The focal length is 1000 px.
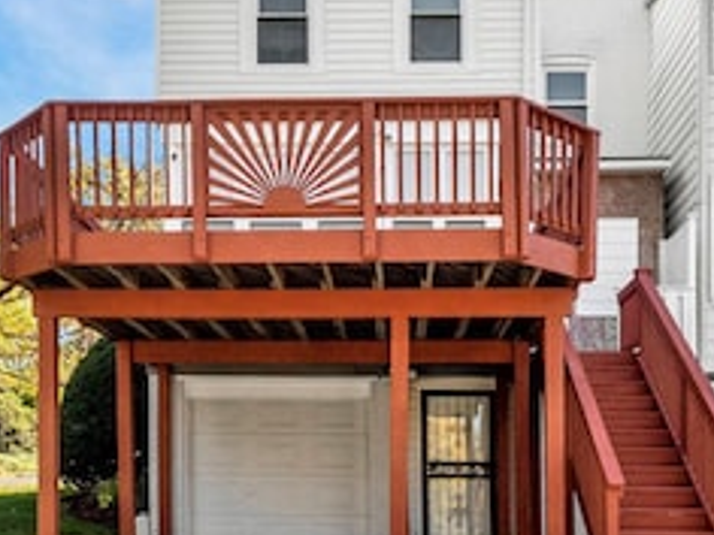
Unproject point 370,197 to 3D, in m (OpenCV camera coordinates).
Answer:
(0.10, -0.50, 7.28)

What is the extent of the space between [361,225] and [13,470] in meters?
25.0

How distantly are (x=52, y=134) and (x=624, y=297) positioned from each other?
6.55 metres

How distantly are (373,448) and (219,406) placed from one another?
1901 millimetres

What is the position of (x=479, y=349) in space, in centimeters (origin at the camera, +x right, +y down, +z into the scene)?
(125, 84, 1024)

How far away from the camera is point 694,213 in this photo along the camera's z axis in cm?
1242

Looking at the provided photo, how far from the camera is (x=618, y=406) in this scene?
32.0 ft

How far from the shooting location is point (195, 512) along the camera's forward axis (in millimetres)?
11805

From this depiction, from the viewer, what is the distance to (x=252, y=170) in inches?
293

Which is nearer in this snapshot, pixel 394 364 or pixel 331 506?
pixel 394 364

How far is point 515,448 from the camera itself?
1063cm

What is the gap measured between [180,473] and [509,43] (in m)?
6.26

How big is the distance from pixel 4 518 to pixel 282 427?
3681 mm

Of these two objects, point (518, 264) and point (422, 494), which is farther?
point (422, 494)

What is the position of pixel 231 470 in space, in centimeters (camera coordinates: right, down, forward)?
(-149, 241, 1185)

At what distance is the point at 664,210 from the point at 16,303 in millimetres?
15764

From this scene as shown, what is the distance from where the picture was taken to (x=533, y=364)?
10919 millimetres

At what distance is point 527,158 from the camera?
735cm

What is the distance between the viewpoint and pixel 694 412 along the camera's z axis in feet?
28.2

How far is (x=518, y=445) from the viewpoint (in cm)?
1048
